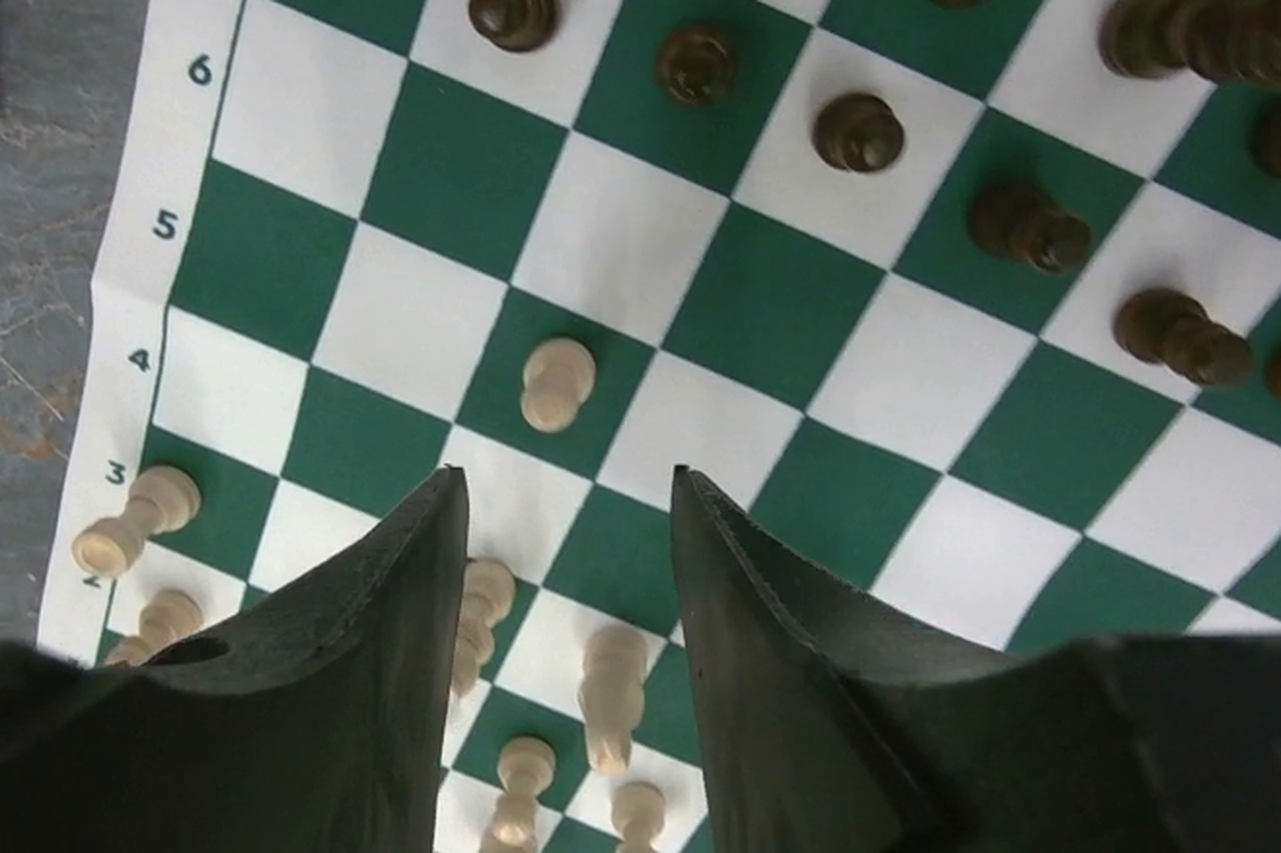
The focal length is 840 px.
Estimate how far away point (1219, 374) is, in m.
0.153
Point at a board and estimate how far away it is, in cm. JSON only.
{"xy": [413, 201], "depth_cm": 18.7}
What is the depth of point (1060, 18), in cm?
15.8
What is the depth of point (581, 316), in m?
0.192
